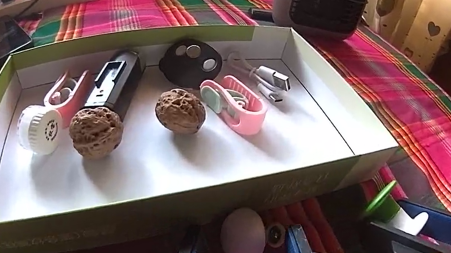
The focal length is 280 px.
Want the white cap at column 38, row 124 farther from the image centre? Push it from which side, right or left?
right
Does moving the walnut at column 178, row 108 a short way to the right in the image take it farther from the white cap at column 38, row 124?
yes
